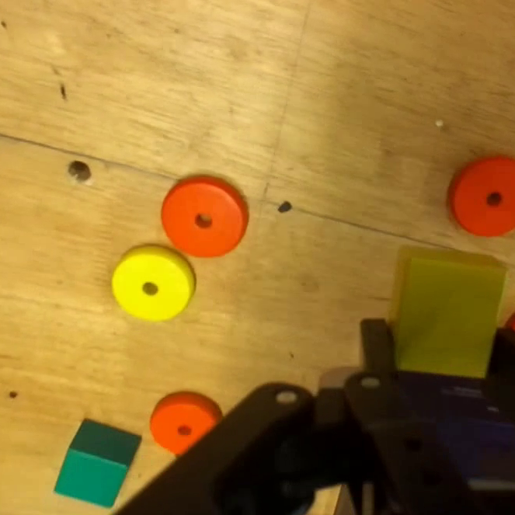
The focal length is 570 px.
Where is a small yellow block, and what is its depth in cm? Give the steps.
Pixel: (449, 280)
Endpoints: (391, 306), (497, 319)
Size in pixels = sqrt((497 - 391)^2 + (319 - 306)^2) = 107 px
True size: about 2.9 cm
Depth = focal length * true size / size in pixels = 570 * 2.9 / 107 = 15.4 cm
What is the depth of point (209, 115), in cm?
23.8
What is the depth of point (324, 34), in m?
0.225
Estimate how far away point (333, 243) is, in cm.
26.6
